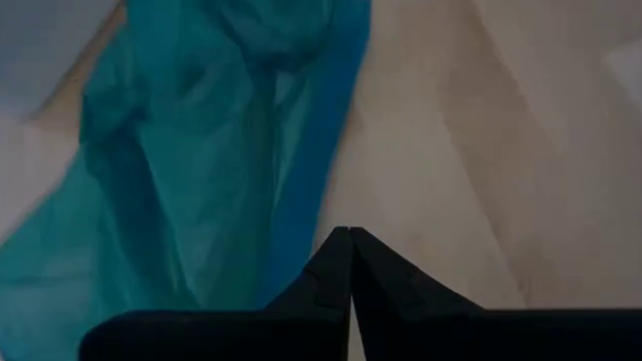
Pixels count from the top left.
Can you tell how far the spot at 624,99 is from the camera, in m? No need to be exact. 0.16 m.
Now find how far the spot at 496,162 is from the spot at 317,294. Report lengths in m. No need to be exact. 0.14 m.
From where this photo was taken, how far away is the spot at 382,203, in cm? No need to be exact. 19 cm.
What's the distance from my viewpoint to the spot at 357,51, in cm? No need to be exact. 21 cm.
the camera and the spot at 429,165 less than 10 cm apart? No.
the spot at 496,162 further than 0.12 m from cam Yes.
